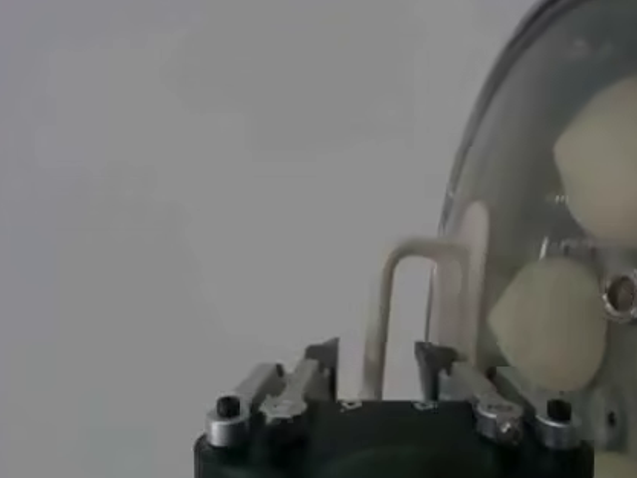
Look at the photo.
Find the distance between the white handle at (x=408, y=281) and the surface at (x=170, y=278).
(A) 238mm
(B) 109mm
A
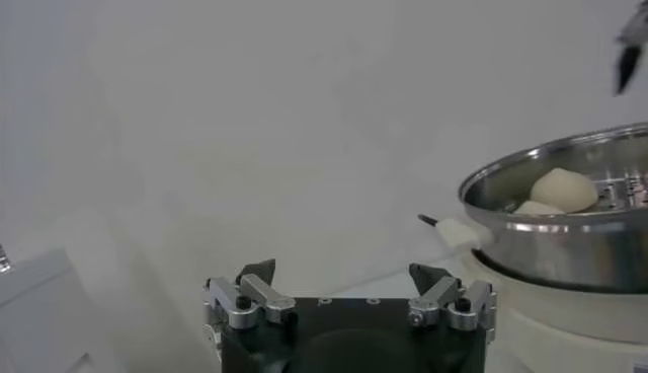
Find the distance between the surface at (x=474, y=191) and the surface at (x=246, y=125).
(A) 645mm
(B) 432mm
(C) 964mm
B
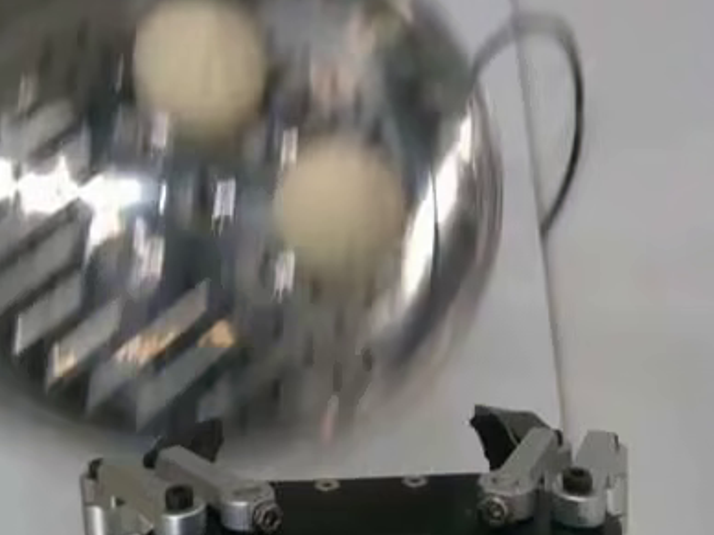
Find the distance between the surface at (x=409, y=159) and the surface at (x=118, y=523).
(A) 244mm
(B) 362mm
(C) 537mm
A
